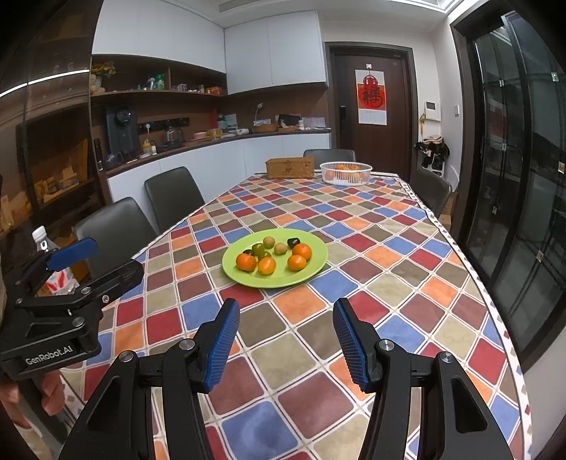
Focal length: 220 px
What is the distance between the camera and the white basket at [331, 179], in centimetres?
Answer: Close to 97.2 centimetres.
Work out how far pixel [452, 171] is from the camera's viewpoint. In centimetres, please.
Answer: It's 155.5 centimetres away.
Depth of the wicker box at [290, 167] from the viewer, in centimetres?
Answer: Maybe 110.2 centimetres.
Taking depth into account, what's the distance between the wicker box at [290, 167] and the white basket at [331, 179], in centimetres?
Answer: Somewhere around 24.9 centimetres.
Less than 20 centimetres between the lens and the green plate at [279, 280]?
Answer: no
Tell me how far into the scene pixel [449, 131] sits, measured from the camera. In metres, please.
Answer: Somewhere near 1.480 metres.
